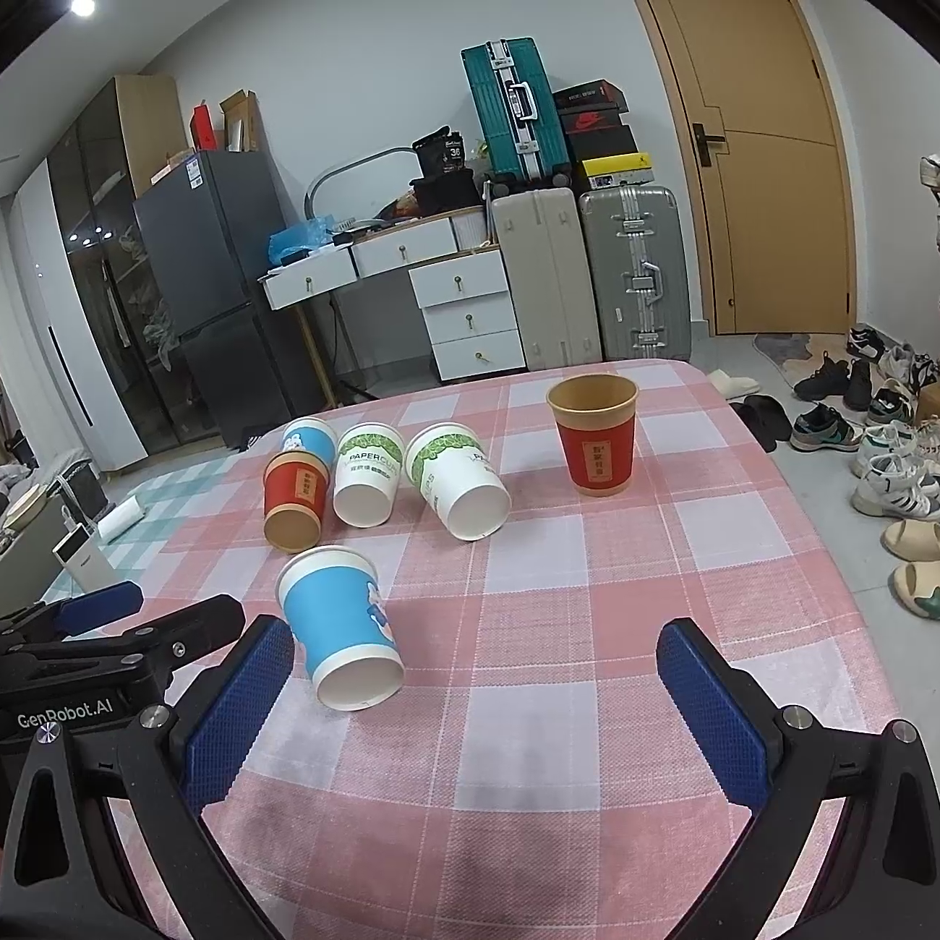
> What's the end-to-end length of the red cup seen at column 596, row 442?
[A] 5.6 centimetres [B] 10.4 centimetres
[B] 10.4 centimetres
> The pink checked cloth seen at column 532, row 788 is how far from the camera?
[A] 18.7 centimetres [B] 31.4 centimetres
[A] 18.7 centimetres
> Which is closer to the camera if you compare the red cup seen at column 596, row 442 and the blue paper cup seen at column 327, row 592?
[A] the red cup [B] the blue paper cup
[B] the blue paper cup
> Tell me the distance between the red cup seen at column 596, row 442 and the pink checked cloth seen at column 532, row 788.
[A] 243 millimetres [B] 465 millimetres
[A] 243 millimetres
